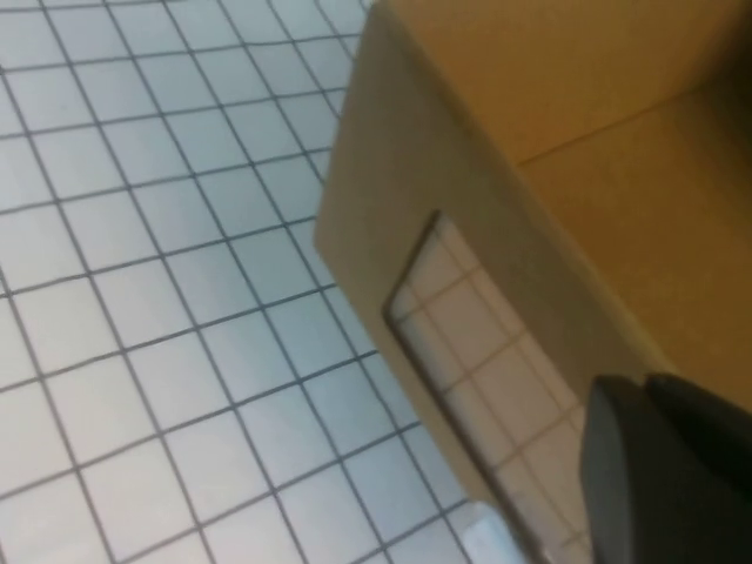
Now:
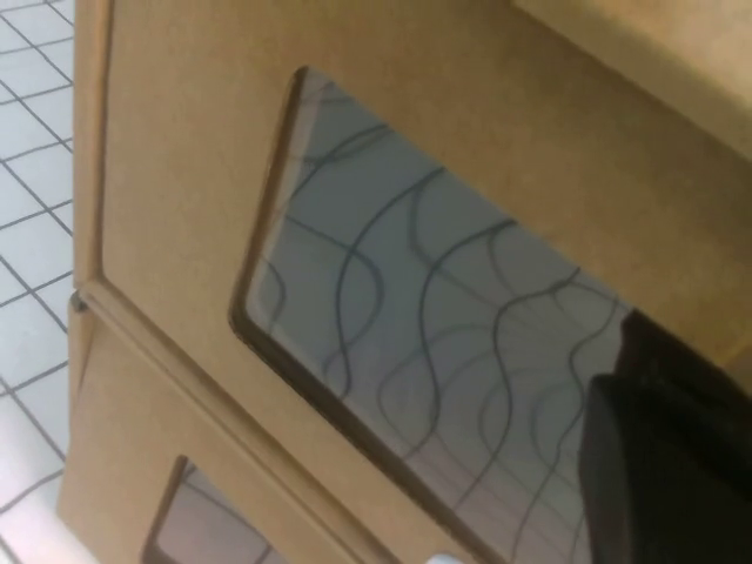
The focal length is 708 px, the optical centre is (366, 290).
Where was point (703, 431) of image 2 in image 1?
on the gripper
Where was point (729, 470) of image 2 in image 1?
on the gripper
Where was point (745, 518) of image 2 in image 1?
on the gripper
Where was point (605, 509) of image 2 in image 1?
on the gripper
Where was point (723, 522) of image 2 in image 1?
on the gripper
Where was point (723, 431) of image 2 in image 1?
on the gripper
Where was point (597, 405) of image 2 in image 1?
on the gripper
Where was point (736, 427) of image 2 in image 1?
on the gripper
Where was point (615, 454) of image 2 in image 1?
on the gripper
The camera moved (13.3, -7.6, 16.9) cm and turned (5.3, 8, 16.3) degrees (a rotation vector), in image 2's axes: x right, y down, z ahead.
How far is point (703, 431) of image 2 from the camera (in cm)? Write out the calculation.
In image 1: it moves with the camera, so can't triangulate
Depth by eye: about 9.5 cm
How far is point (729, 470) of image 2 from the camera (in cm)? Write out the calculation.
In image 1: it moves with the camera, so can't triangulate
Depth by eye: about 8.6 cm
